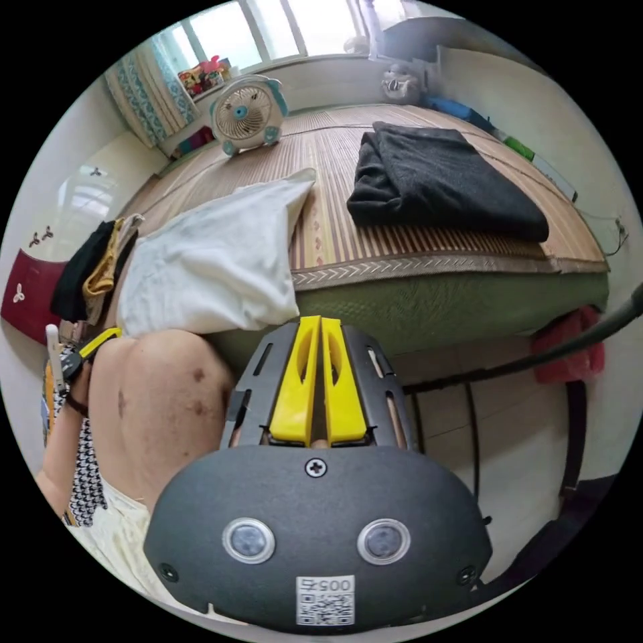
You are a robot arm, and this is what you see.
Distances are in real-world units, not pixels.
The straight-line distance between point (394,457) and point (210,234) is 41.5cm.
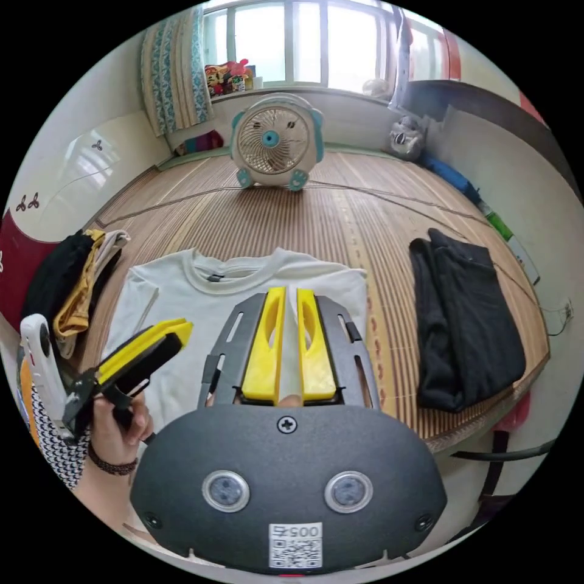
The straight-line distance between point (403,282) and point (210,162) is 118.0cm.
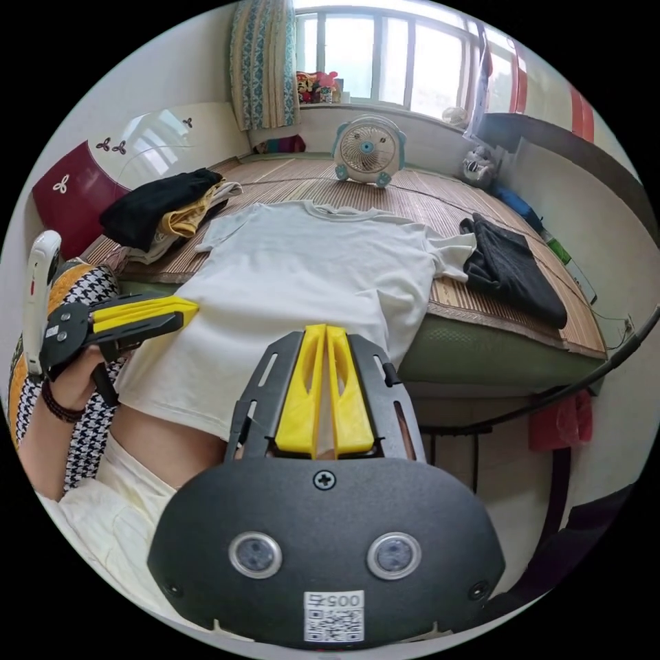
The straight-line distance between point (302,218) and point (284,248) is 13.6cm.
